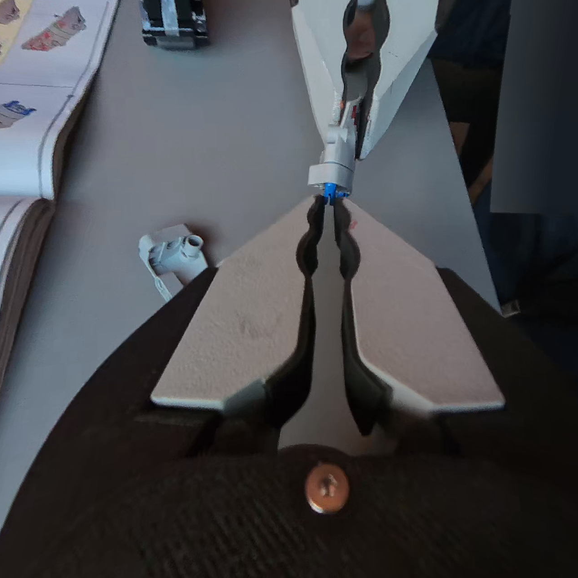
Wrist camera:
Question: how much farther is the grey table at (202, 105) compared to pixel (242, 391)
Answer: 0.149 m

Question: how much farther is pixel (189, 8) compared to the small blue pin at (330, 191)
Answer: 0.067 m

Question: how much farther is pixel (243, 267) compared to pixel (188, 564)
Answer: 0.047 m

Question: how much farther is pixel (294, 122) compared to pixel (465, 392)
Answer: 0.155 m

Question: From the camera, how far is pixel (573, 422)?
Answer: 0.060 m

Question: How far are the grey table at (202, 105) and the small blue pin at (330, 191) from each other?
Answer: 0.137 m

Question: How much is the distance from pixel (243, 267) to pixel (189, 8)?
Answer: 0.195 m

